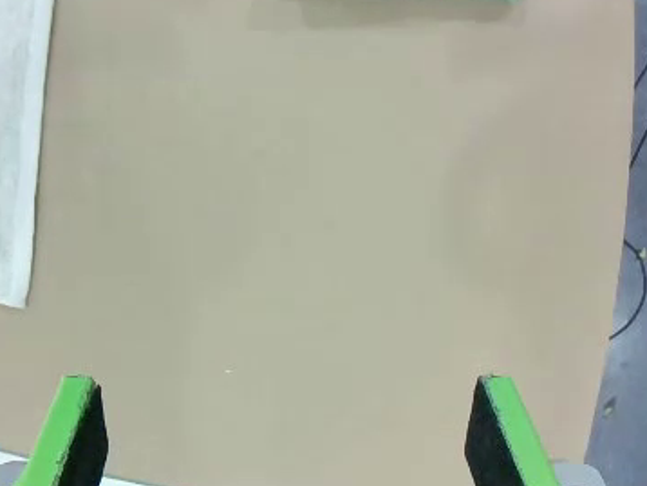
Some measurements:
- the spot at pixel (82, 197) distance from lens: 47.1 cm.
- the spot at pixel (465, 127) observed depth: 43.7 cm.
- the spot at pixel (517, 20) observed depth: 42.6 cm.
